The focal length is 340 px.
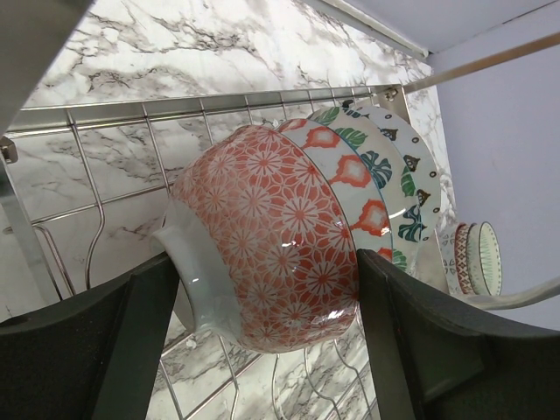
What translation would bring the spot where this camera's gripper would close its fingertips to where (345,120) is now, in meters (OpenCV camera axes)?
(0.041, -0.071, 0.040)

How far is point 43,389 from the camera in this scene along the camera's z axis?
0.189 feet

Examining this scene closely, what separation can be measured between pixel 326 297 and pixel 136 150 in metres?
0.163

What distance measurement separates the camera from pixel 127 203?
0.709ft

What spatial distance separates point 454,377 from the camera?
0.054 meters

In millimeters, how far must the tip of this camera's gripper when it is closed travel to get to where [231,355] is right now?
148

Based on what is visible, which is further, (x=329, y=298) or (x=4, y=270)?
(x=4, y=270)

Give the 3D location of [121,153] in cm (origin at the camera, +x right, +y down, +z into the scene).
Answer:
(-10.3, -3.9, 21.7)

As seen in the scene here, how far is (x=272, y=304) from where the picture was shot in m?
0.128

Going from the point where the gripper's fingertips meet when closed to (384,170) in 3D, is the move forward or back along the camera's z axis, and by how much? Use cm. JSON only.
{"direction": "forward", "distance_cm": 2.2}

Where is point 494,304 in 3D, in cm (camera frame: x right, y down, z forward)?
(23.8, 10.0, 38.2)

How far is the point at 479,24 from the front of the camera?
632 mm

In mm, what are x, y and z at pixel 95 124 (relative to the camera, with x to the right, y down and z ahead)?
(-114, -55, 207)

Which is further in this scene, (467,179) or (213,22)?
(467,179)

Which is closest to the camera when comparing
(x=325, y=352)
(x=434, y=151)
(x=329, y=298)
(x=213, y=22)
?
(x=329, y=298)

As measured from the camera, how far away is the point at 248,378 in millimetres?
272

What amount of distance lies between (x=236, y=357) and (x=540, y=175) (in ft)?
2.183

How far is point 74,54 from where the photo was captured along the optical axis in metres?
0.202

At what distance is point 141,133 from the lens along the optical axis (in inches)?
8.97

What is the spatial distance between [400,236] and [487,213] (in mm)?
637

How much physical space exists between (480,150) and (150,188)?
2.263 ft

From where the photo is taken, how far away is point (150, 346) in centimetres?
9.1

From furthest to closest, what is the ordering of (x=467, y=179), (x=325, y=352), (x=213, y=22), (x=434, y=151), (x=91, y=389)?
1. (x=467, y=179)
2. (x=434, y=151)
3. (x=325, y=352)
4. (x=213, y=22)
5. (x=91, y=389)

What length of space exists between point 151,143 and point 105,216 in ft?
0.193

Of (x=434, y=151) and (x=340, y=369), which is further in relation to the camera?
(x=434, y=151)

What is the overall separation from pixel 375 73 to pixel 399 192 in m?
0.389

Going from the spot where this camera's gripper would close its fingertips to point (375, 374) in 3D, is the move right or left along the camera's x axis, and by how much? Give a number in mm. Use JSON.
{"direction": "right", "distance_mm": 31}
